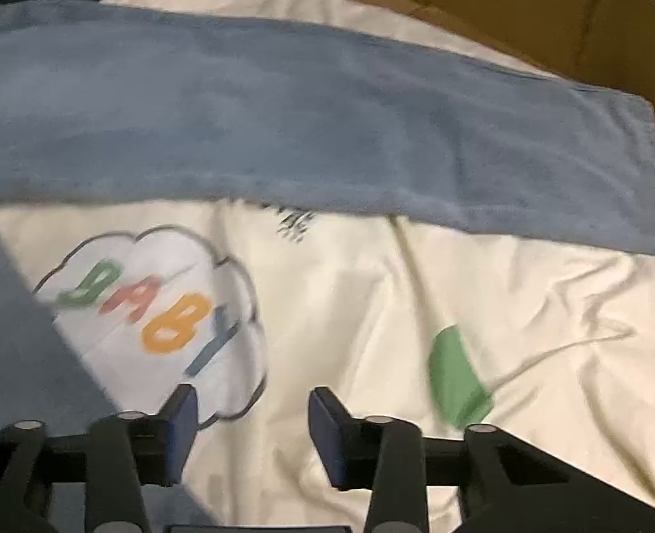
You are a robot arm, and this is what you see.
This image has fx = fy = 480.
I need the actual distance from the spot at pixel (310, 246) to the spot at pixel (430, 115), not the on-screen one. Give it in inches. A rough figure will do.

roughly 7 in

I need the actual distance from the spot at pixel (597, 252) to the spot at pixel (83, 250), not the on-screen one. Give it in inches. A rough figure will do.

roughly 15 in

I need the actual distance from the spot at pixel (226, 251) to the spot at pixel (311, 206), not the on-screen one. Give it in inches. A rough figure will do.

roughly 3 in

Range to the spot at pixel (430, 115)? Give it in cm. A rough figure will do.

I'd estimate 40 cm.

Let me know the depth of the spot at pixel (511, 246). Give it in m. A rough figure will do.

About 0.33 m from the camera.

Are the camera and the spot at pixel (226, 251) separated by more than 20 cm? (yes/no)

Yes

